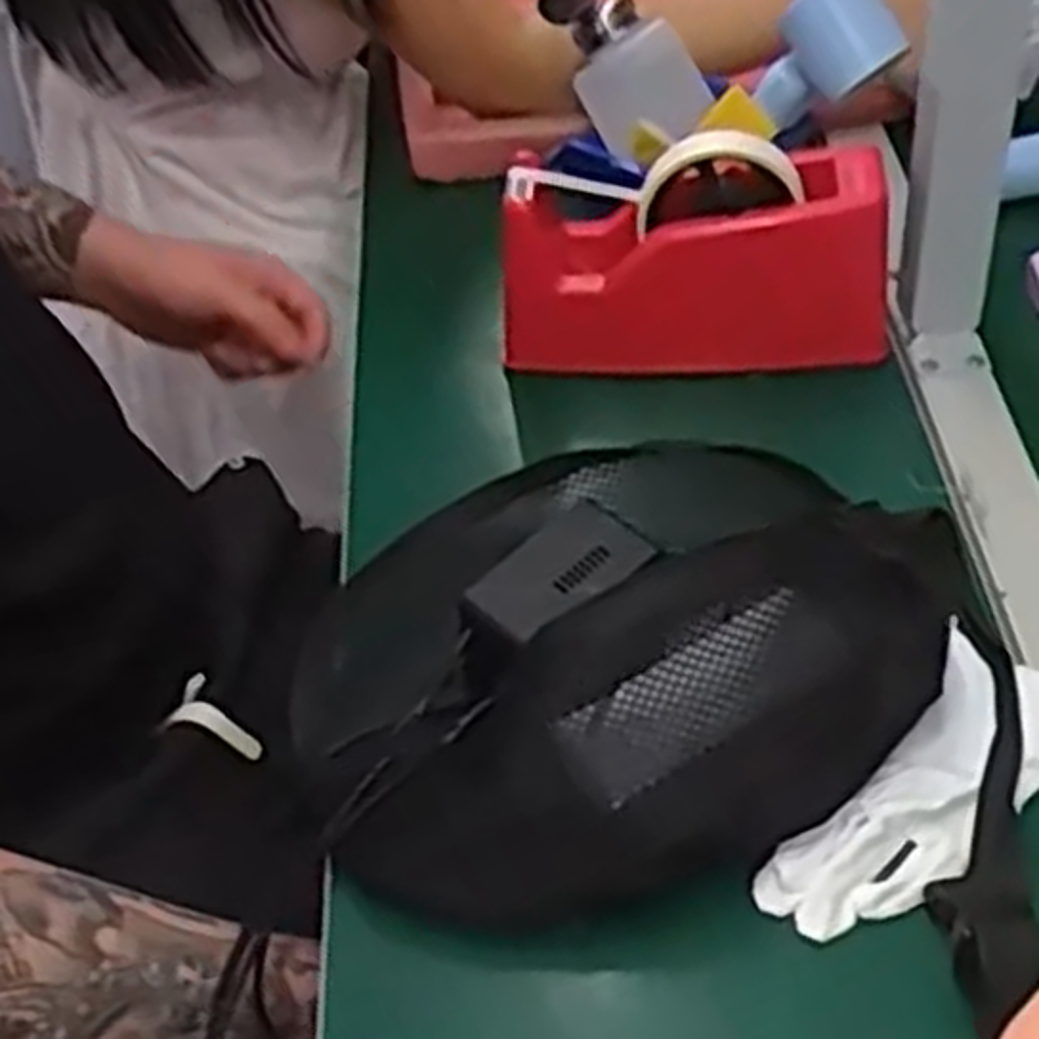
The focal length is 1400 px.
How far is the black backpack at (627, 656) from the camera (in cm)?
59.3
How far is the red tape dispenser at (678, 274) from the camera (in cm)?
72.7
